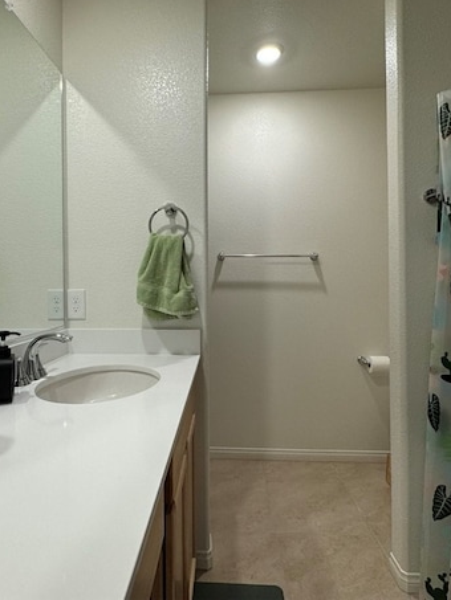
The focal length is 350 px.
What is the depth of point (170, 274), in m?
1.42
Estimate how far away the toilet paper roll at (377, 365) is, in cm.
207.8
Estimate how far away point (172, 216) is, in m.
1.48
